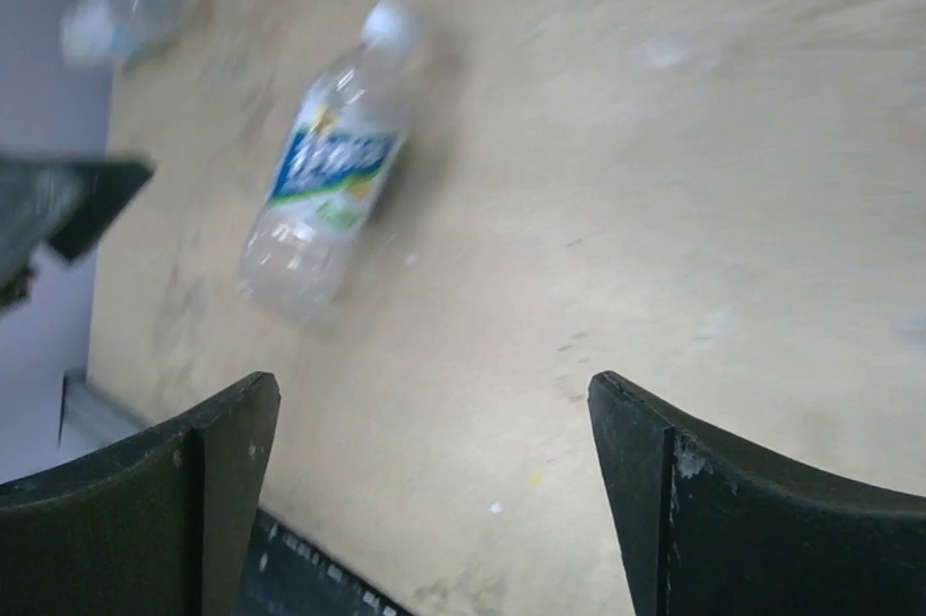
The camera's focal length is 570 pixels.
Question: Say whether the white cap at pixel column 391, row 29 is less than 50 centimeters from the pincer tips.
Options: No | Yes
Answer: Yes

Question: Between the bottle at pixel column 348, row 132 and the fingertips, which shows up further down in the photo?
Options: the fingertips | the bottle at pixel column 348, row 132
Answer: the fingertips

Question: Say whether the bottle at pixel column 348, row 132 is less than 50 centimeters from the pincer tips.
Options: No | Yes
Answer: Yes

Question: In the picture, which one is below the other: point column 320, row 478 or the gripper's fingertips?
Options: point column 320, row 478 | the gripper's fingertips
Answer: point column 320, row 478

